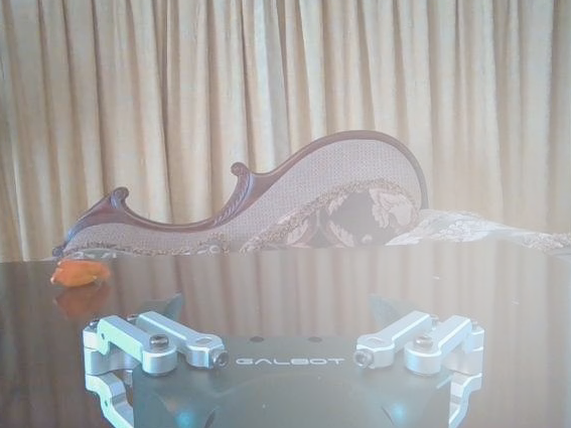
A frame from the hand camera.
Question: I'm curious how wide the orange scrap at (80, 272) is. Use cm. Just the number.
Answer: 3.2

